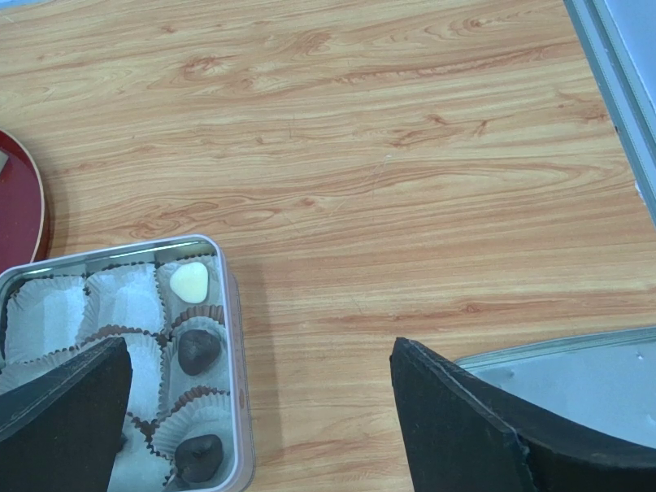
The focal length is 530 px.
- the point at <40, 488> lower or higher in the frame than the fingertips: Lower.
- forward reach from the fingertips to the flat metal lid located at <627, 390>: 9.1 cm.
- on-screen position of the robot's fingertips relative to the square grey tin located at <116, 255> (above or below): Below.
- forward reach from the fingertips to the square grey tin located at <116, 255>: 20.2 cm.
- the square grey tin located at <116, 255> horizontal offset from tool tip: 11.3 cm left.
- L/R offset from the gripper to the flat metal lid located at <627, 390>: 24.9 cm right.
